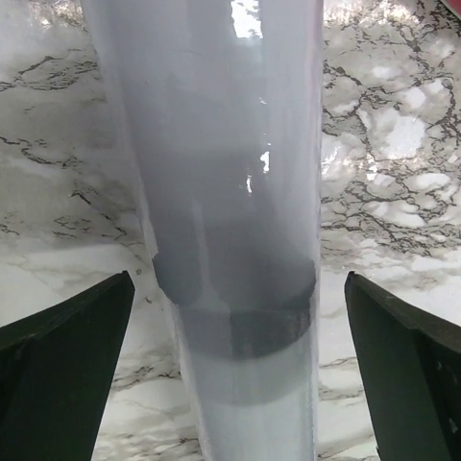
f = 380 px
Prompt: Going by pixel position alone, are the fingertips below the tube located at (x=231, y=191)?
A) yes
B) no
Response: A

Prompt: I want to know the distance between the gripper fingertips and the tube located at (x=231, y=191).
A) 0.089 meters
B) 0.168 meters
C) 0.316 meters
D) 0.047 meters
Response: D

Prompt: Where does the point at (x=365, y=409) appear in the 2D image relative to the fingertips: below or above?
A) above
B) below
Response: B

